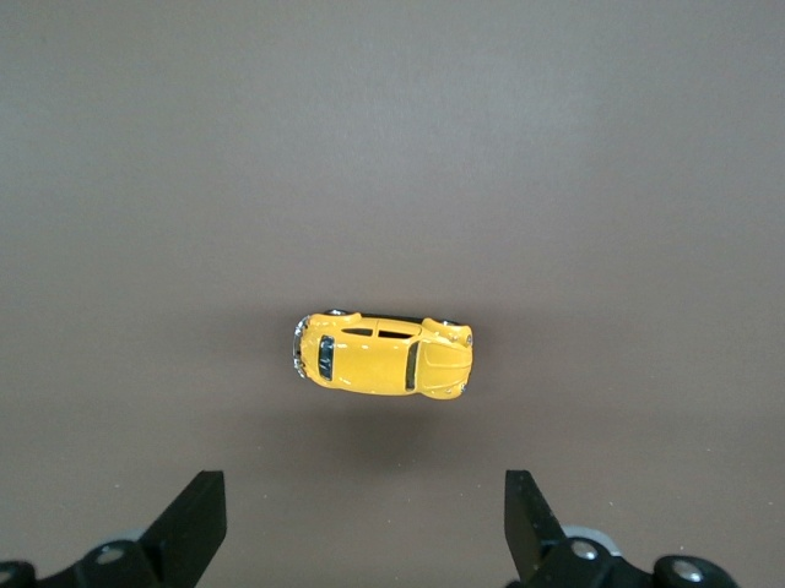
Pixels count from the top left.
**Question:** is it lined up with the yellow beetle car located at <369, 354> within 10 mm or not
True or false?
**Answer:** False

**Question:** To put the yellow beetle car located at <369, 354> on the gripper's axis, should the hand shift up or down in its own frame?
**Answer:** Up

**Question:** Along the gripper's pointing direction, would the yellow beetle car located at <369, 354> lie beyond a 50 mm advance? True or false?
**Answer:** True

